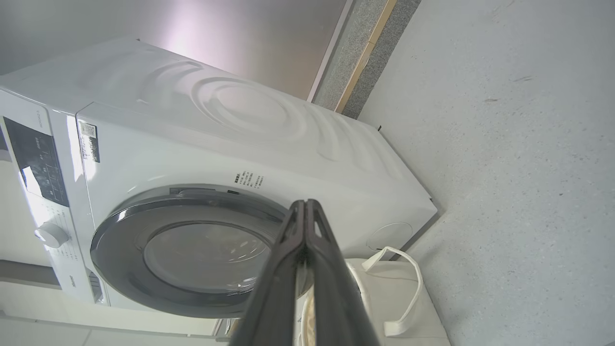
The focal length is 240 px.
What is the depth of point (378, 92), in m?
0.979
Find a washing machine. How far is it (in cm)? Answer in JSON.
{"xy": [169, 154], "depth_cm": 38.5}
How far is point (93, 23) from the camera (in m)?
1.005
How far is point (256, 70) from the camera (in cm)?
124.6
